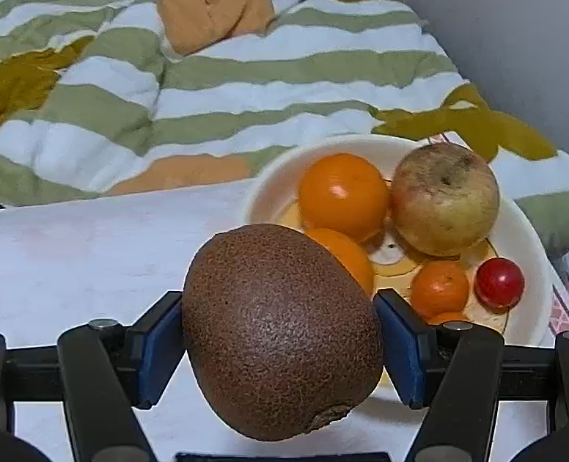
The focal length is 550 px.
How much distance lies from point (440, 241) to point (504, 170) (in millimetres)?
291

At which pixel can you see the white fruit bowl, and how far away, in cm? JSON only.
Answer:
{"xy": [531, 281], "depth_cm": 32.5}

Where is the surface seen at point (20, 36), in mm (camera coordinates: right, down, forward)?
(-415, -297, 749)

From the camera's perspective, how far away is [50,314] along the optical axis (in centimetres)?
29.2

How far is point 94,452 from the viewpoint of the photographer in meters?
0.066

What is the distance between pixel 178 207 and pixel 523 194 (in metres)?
0.382

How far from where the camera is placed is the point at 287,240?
0.475ft

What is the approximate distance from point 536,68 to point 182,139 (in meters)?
0.627

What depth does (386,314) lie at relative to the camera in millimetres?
135

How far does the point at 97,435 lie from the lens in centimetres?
7.0

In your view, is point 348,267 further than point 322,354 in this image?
Yes

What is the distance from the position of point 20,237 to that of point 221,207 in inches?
5.32

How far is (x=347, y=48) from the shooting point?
0.833 meters

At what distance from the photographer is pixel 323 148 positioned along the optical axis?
1.199 feet

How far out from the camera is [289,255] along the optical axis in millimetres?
140

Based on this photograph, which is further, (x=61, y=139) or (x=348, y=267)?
(x=61, y=139)

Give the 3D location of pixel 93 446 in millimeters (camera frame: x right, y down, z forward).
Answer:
(-26, 30, 68)

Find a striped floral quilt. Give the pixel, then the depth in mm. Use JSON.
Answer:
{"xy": [62, 78], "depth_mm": 644}

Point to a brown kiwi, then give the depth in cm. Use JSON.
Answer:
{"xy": [282, 328], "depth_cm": 12.5}

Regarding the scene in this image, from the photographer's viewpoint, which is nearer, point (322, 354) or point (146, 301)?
point (322, 354)
